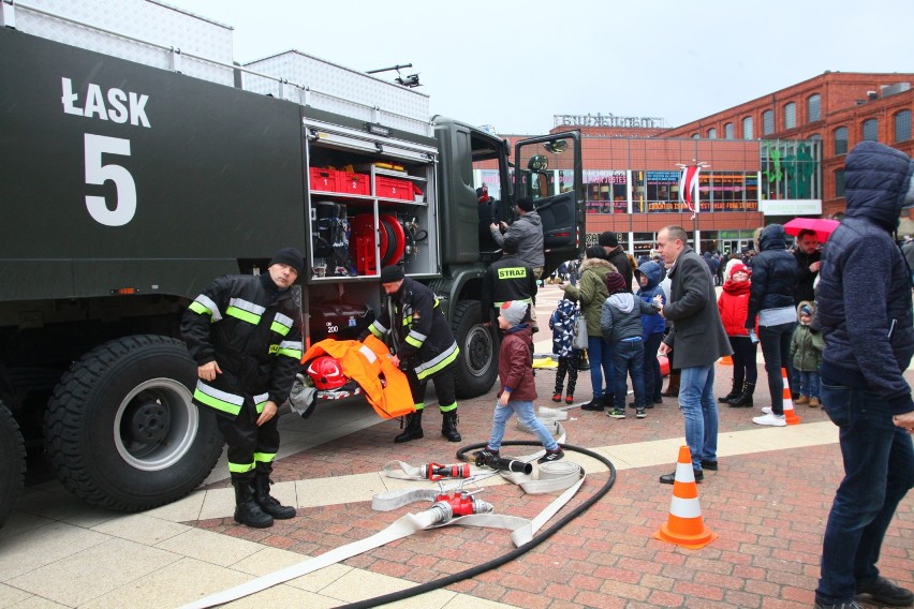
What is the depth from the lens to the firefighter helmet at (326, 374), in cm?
540.2
